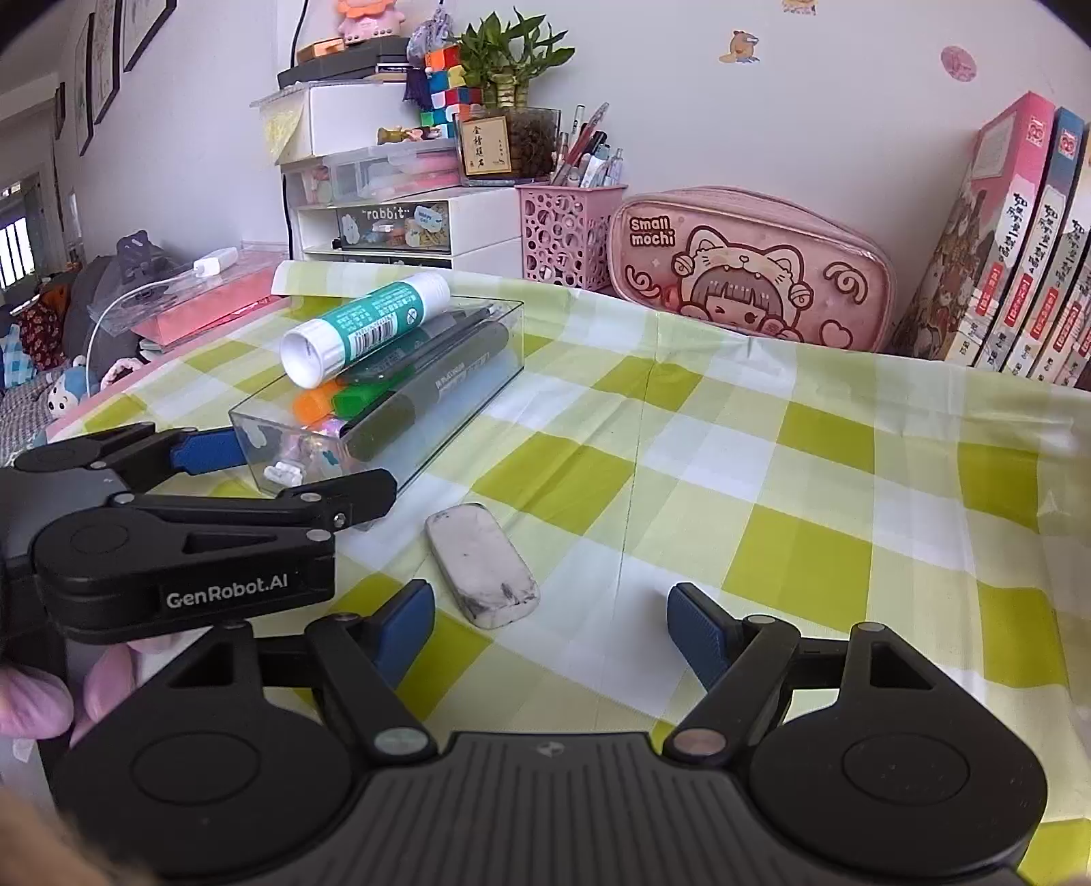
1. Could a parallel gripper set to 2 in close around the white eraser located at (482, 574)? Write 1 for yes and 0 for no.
1
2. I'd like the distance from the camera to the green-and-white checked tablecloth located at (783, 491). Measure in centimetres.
21.5 cm
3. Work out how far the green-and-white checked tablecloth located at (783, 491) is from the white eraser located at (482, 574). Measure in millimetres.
139 mm
